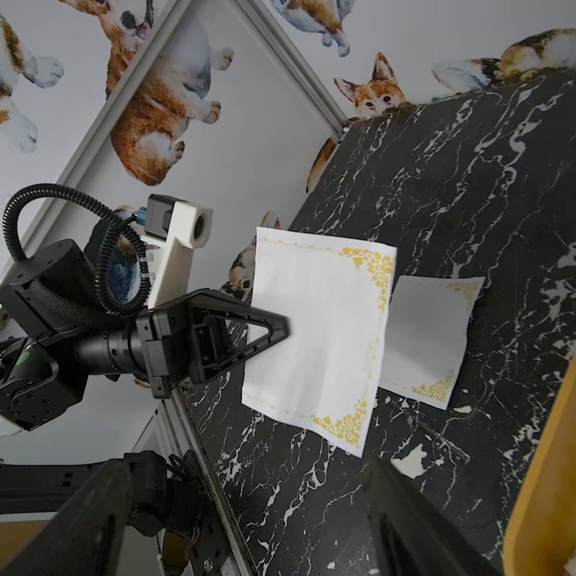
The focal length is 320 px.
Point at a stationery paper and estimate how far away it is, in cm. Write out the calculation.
Location: (324, 279)
Endpoints: (302, 427), (327, 236)
Apparent size = √((327 − 302)² + (427 − 236)²) = 193 px
Physical size ≈ 13.6 cm
Depth = focal length × physical size / apparent size = 320 × 13.6 / 193 = 22.5 cm
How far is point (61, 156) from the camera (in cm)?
59.3
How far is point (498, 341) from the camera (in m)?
0.322
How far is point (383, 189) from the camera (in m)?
0.555
